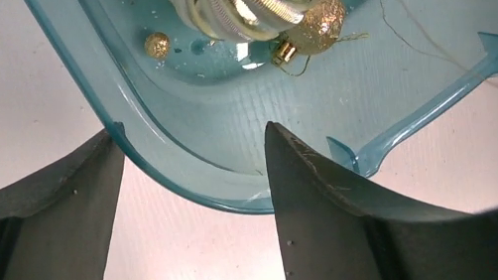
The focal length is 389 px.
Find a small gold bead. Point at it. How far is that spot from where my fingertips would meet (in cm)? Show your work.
Where the fingertips would meet: pixel (193, 130), depth ≈ 14.9 cm
Small gold bead: pixel (157, 45), depth ≈ 19.8 cm
Forward = object depth - fingertip depth = 19.8 - 14.9 = 4.9 cm
Right of the fingertips ≈ -1.9 cm
Down from the fingertips ≈ -3.8 cm
Distance = sqrt(forward^2 + right^2 + down^2) = sqrt(4.9^2 + (-1.9)^2 + (-3.8)^2) = 6.5 cm
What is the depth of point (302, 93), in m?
0.24
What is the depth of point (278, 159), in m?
0.12
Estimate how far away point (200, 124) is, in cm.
22.3
